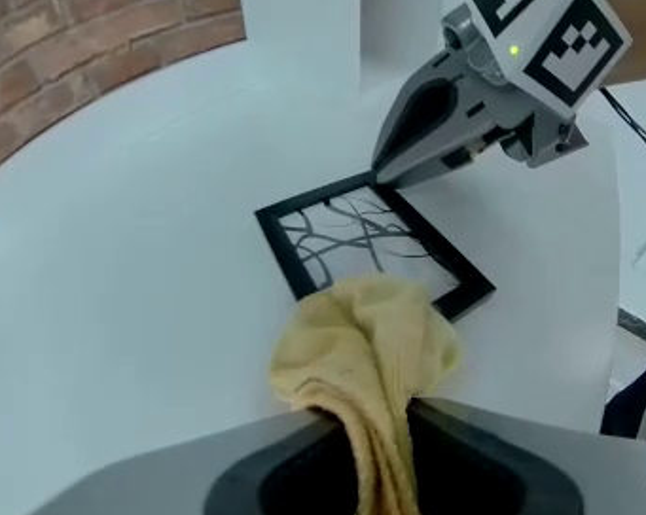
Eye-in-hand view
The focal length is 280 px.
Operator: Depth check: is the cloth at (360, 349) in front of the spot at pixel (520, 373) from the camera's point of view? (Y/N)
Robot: Y.
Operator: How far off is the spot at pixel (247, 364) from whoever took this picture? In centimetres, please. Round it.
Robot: 15 centimetres.
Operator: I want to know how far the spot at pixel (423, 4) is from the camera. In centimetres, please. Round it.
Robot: 41 centimetres.
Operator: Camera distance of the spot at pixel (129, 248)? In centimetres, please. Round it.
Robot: 23 centimetres.
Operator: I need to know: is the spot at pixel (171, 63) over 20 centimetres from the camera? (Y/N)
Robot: Y.
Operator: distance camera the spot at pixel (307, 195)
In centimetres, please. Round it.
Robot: 24 centimetres.
